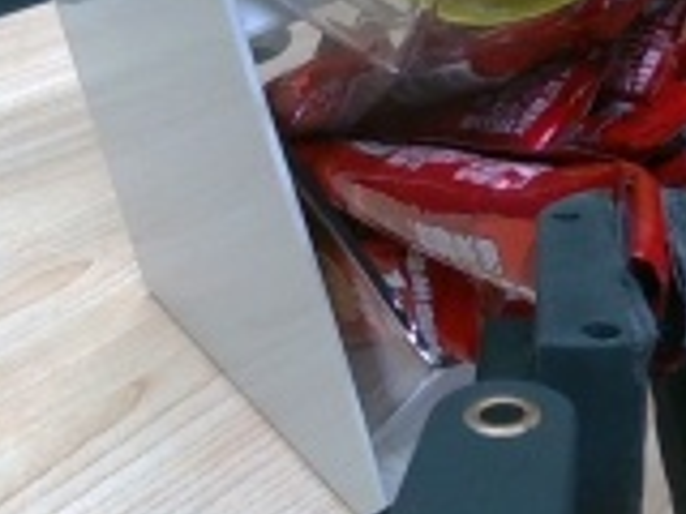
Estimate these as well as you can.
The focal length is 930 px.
| the white dispenser box seen at (199,109)/the point at (32,117) closer to camera | The white dispenser box seen at (199,109) |
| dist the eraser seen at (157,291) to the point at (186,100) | No eraser visible |
| the point at (15,439) depth | 27.0 cm |
